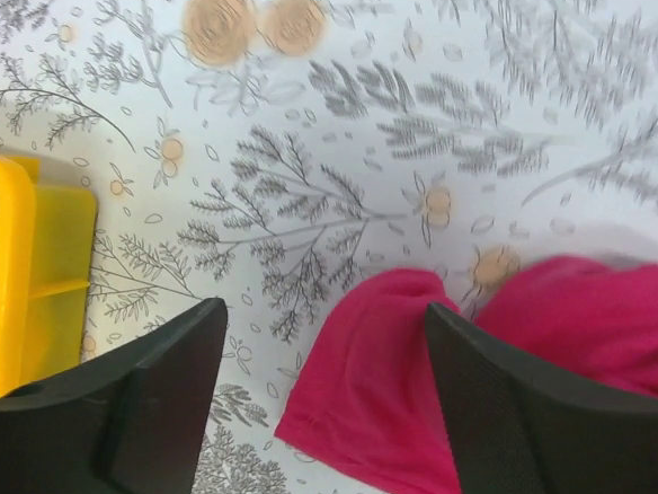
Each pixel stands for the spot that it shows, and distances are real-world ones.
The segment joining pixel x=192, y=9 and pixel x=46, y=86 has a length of 10.3 cm.
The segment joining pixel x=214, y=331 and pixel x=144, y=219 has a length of 12.8 cm.
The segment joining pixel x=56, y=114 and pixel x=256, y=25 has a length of 13.2 cm.
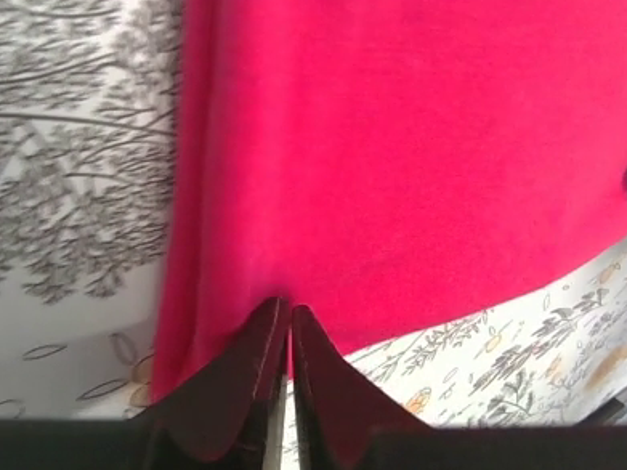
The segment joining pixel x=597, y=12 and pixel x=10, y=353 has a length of 16.5 cm.
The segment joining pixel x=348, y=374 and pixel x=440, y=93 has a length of 7.7 cm.
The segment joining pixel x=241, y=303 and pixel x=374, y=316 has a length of 6.0 cm.
